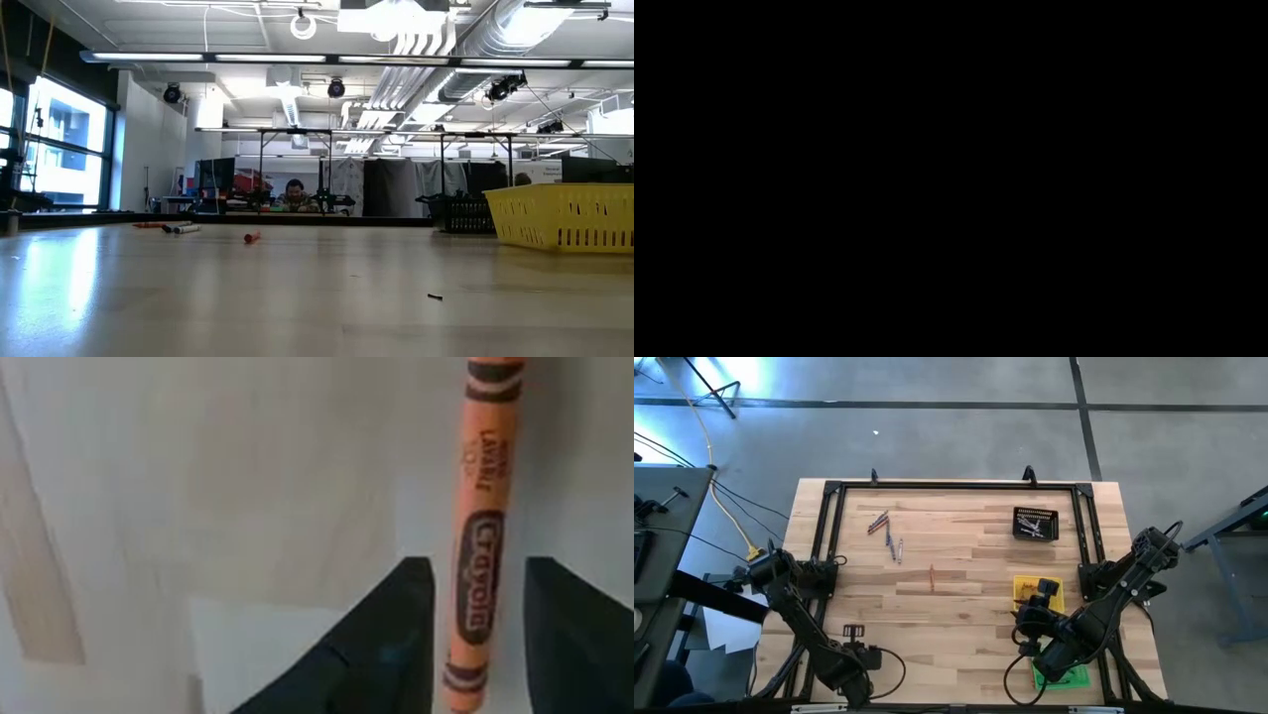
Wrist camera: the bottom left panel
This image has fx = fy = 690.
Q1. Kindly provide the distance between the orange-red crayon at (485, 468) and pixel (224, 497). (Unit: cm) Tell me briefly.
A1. I'd say 5.3 cm.

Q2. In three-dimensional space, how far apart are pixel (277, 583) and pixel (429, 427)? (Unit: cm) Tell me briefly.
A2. About 4.8 cm, straight-line.

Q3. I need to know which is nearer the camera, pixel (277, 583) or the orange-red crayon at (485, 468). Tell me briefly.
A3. Going with the orange-red crayon at (485, 468).

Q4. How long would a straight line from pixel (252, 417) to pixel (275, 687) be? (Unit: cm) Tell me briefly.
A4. About 7.2 cm.

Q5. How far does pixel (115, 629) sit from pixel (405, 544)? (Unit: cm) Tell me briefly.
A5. My estimate is 7.2 cm.

